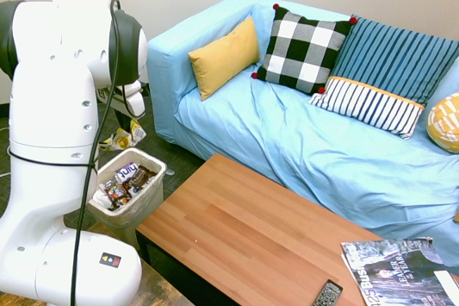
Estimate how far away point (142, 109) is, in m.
1.00
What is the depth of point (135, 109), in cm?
97.8
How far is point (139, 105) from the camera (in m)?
0.98
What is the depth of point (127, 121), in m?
1.09
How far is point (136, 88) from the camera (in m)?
0.96
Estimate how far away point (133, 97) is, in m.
0.96
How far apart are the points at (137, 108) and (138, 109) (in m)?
0.004
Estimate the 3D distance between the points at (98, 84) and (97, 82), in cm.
0.8
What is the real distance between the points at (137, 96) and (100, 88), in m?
0.17
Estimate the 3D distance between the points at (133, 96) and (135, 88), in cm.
2.5
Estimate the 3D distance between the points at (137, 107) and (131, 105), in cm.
1.9
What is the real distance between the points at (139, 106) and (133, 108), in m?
0.02
